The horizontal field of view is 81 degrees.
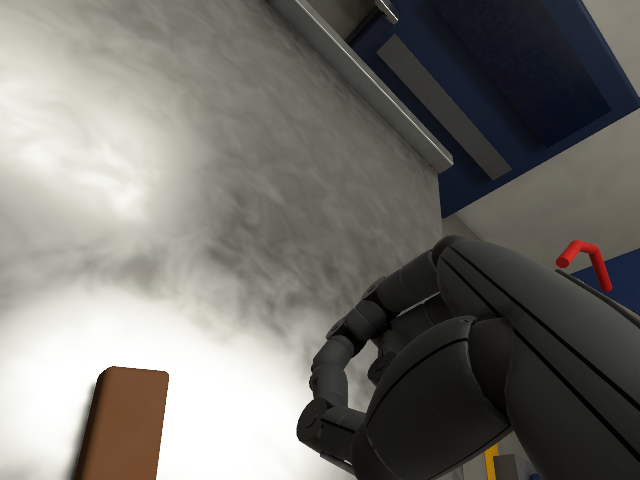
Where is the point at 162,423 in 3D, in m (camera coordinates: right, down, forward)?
(-0.122, 0.142, 0.291)

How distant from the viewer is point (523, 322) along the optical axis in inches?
2.79

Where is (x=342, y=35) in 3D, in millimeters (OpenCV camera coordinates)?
(158, -1432, 2630)

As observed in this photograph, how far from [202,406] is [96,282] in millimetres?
146

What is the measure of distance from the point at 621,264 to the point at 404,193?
2188 mm

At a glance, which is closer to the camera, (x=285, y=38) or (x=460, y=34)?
(x=285, y=38)

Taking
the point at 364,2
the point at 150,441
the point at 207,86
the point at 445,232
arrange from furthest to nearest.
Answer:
1. the point at 445,232
2. the point at 364,2
3. the point at 207,86
4. the point at 150,441

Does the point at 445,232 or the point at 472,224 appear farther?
the point at 472,224

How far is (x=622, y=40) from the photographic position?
7.798 feet

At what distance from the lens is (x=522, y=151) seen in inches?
106.74

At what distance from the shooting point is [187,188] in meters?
0.446

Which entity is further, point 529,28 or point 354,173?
point 529,28

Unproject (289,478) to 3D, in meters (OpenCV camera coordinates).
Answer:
(-0.030, 0.233, 0.366)

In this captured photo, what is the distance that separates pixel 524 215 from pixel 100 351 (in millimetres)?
3751

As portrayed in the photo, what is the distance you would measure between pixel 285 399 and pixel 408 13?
243.6 cm

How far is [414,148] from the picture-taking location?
1.020 m

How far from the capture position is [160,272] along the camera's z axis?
375 millimetres

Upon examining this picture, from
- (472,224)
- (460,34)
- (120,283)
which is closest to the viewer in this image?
(120,283)

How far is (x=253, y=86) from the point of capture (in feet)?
2.102

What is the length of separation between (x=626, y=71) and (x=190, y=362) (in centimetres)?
327.8

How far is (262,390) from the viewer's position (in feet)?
1.280

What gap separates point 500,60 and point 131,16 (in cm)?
234.1

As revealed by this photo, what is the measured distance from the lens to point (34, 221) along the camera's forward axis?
320 mm
